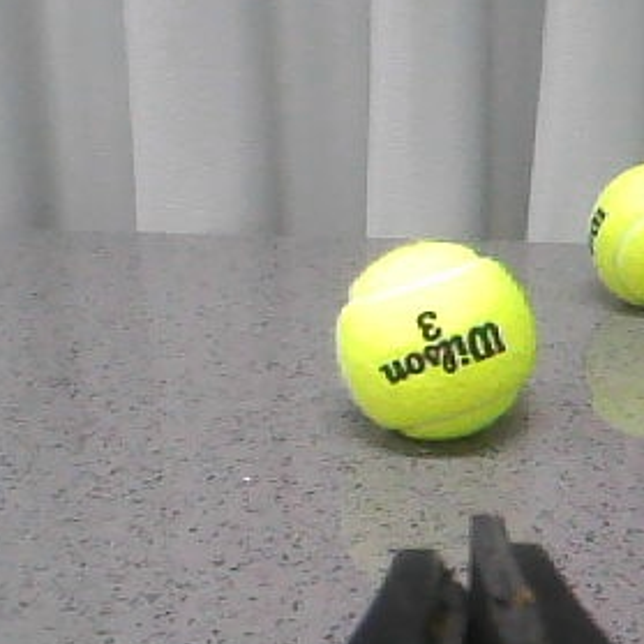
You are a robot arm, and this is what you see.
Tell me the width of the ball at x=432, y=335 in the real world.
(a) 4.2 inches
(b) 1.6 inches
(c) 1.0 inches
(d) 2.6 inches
(d) 2.6 inches
